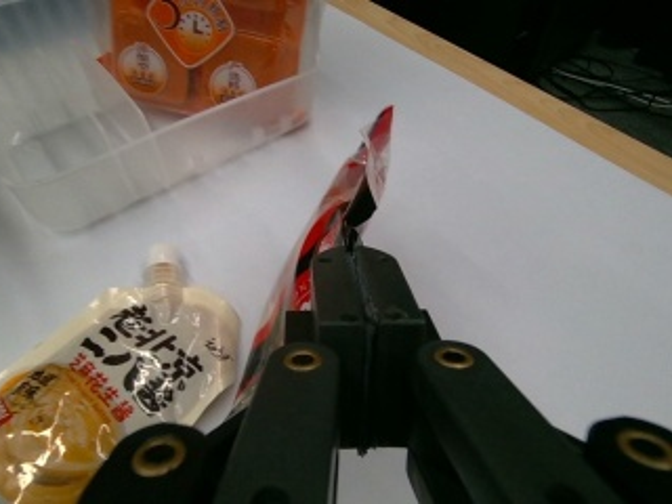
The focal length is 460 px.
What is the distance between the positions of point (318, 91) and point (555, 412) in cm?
30.5

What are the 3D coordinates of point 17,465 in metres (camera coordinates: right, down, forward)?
(-0.131, 0.088, 0.179)

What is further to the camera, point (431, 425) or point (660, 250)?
point (660, 250)

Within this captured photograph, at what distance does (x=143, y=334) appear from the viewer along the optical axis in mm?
226

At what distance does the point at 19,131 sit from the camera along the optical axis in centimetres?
33.3

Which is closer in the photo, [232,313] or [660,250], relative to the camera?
[232,313]

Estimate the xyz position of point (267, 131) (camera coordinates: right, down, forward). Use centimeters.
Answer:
(-5.1, -8.9, 33.5)

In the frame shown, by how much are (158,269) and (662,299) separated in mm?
288

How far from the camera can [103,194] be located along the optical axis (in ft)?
0.896

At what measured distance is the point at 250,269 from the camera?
0.892ft

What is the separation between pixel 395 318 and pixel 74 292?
23.8 centimetres

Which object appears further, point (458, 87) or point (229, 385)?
point (458, 87)

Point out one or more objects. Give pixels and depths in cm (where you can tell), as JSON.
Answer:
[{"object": "spouted pouch", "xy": [78, 400], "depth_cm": 19.7}, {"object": "clear bin", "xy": [120, 148]}]

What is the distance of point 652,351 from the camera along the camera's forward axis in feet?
0.816

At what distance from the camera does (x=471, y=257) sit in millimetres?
286

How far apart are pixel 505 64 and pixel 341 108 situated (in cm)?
142.9

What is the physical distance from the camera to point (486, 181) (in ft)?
1.086

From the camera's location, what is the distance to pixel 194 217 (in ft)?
0.975
